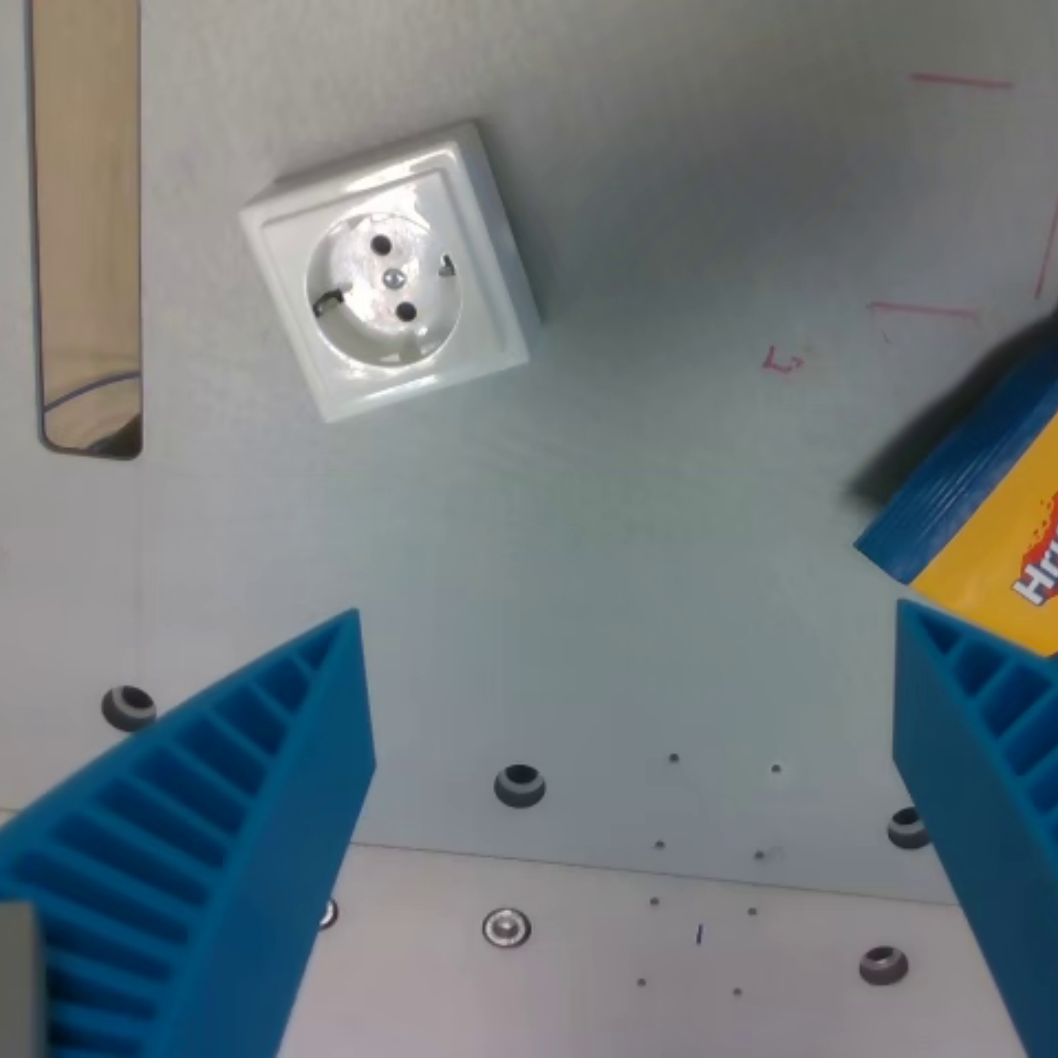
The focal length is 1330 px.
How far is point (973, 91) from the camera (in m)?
0.383
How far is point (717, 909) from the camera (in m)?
0.491
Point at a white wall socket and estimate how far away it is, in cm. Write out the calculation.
Pixel: (386, 252)
Endpoints: (356, 159), (427, 389)
Span in pixels = sqrt((427 - 356)^2 + (389 - 159)^2) = 241 px
True span ≈ 6.2 cm
Distance from the camera = focal length * true span / span in pixels = 1330 * 6.2 / 241 = 34.2 cm
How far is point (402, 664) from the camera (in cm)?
45.3
